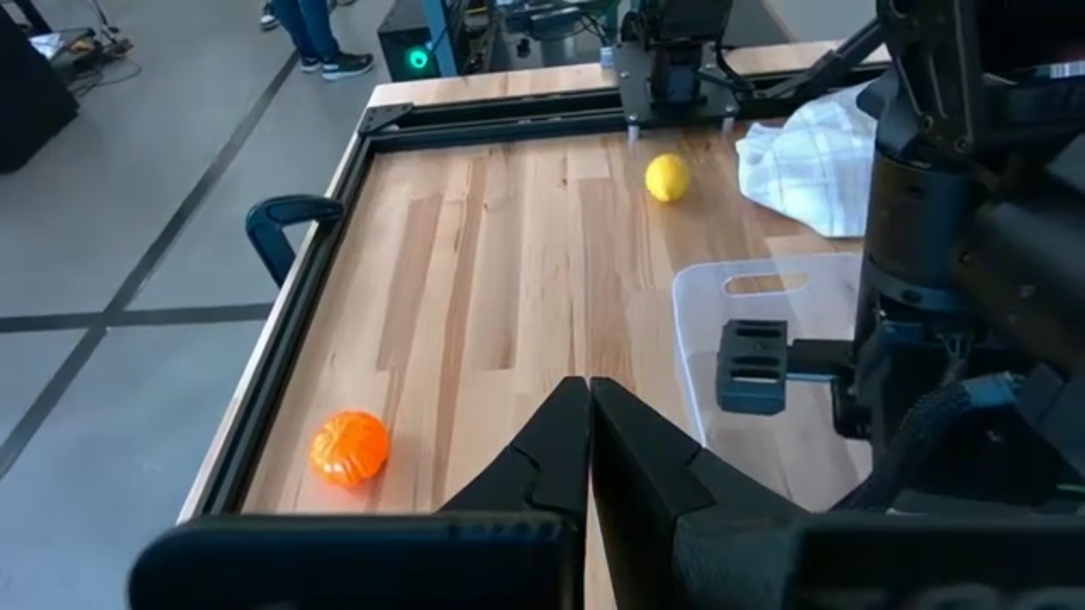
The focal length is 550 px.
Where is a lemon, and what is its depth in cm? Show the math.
Location: (668, 170)
Edge pixels: (667, 155), (667, 202)
Apparent size = 202 − 155 = 47 px
Actual size ≈ 4.6 cm
Distance from the camera = focal length × actual size ÷ apparent size = 550 × 4.6 ÷ 47 = 53.8 cm
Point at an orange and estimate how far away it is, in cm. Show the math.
Location: (351, 443)
Edge pixels: (322, 476), (378, 420)
Apparent size = √((378 − 322)² + (476 − 420)²) = 79 px
Actual size ≈ 5.0 cm
Distance from the camera = focal length × actual size ÷ apparent size = 550 × 5.0 ÷ 79 = 34.8 cm
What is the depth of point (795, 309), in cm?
43.0
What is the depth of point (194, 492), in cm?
37.5
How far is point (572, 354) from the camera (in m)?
0.432
